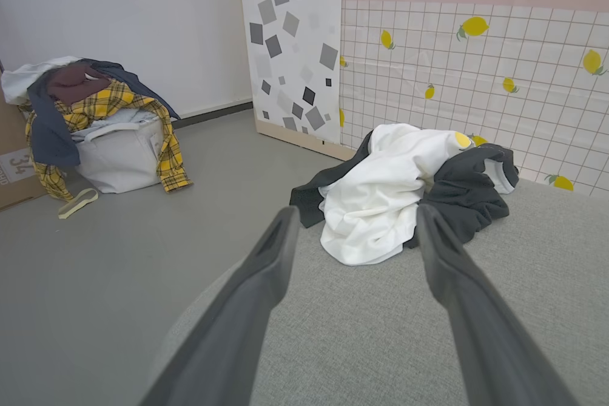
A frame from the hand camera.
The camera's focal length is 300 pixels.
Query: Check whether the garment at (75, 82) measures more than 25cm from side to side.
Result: Nope
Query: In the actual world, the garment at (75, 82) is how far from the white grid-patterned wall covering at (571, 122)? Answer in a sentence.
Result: The Euclidean distance from the garment at (75, 82) to the white grid-patterned wall covering at (571, 122) measures 145.6cm.
